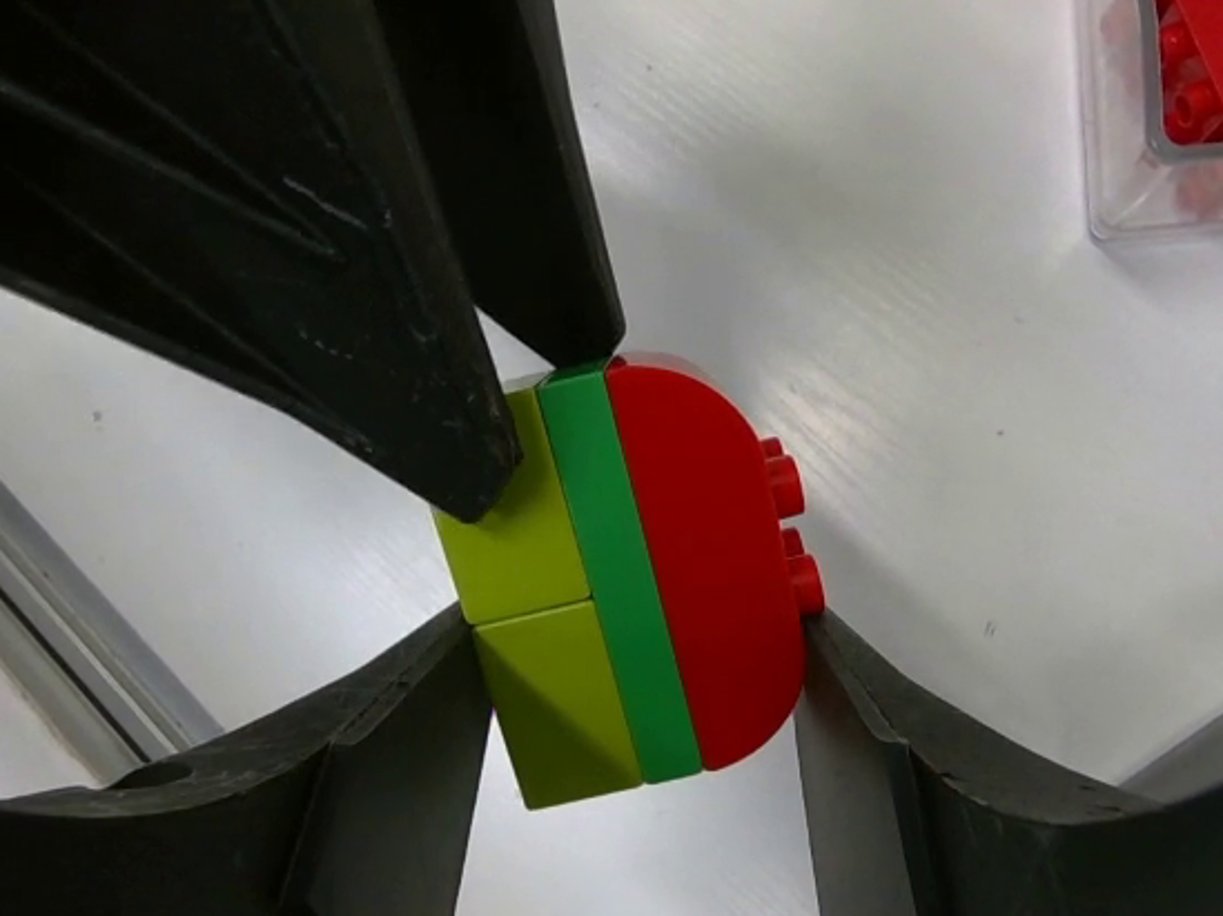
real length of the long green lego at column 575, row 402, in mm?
Based on the photo, the length of the long green lego at column 575, row 402 is estimated at 63 millimeters.
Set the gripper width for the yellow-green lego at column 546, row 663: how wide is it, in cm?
Width-wise, the yellow-green lego at column 546, row 663 comes in at 2 centimeters.
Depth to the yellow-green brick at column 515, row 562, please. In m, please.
The yellow-green brick at column 515, row 562 sits 0.13 meters from the camera.
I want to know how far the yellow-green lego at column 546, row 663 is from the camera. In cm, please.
Looking through the camera, the yellow-green lego at column 546, row 663 is about 13 centimeters away.
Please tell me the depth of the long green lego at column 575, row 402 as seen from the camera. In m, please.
The distance between the lens and the long green lego at column 575, row 402 is 0.12 meters.
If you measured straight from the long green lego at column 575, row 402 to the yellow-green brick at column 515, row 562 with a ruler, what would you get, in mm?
The actual distance between the long green lego at column 575, row 402 and the yellow-green brick at column 515, row 562 is close to 25 millimeters.
